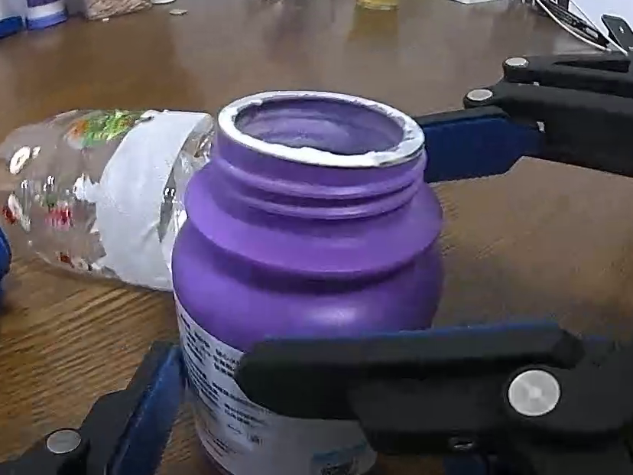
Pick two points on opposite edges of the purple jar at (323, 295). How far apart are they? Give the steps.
Real size: about 5.6 cm
Edge pixels: (174, 295), (440, 295)
Apparent size = 440 - 174 = 266 px
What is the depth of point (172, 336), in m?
0.172
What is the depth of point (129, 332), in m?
0.173
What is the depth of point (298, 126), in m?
0.108
